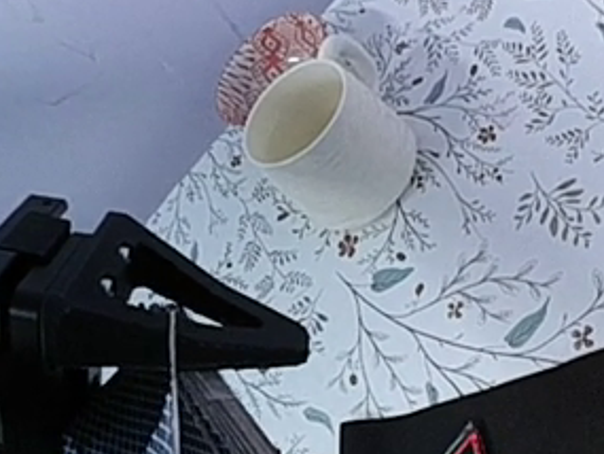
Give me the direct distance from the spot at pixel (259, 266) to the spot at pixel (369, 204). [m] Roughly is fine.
approx. 0.12 m
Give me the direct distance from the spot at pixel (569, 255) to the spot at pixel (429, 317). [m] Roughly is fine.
approx. 0.10 m
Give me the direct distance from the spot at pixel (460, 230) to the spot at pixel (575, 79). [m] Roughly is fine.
approx. 0.13 m
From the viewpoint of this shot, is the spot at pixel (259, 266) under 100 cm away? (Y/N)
Y
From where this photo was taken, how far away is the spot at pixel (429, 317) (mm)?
approx. 447 mm
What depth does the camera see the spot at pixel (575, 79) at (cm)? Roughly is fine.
approx. 46 cm
